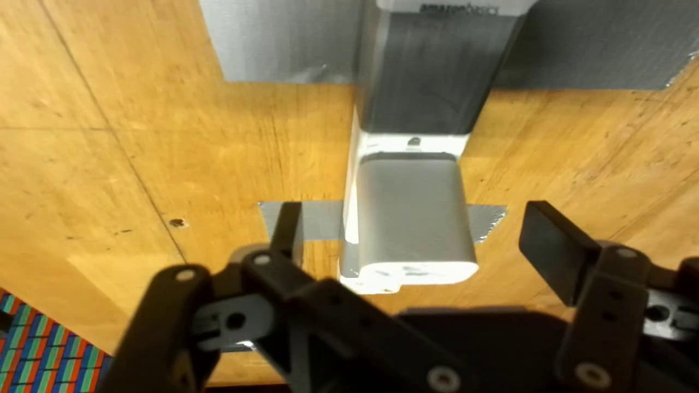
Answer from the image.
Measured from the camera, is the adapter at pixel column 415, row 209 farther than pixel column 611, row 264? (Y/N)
Y
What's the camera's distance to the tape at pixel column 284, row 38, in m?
about 0.146 m
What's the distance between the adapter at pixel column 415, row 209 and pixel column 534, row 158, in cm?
about 9.3 cm
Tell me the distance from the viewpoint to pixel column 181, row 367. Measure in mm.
about 80 mm
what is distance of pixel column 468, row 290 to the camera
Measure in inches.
about 14.0 in
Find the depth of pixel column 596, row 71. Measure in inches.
about 6.5 in
